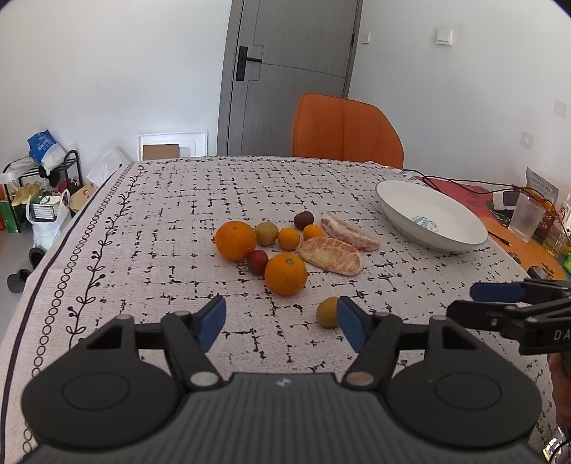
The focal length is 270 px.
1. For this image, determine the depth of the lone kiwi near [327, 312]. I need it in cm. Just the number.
20.4
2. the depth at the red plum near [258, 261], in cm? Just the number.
24.8
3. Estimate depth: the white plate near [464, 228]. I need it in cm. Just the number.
38.0
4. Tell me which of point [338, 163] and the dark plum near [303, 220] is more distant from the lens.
point [338, 163]
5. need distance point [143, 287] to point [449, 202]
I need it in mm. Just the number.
501
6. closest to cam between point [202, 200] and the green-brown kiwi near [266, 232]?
green-brown kiwi near [266, 232]
